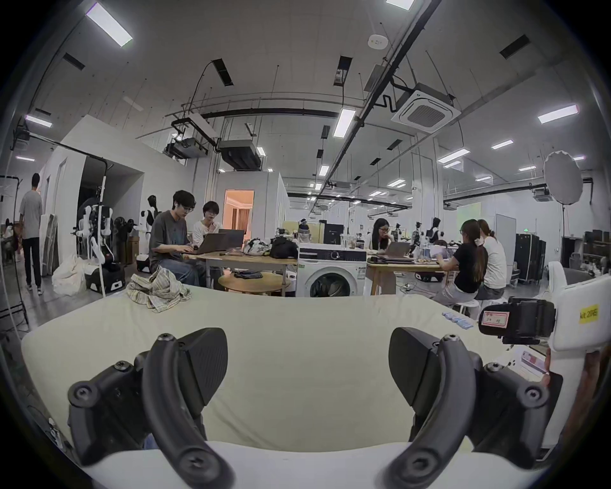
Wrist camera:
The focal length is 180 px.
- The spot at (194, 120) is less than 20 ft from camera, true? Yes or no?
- Yes
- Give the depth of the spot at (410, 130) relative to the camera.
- 17.3 ft
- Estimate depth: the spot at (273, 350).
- 1.7 ft
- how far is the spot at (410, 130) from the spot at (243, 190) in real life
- 22.2 ft
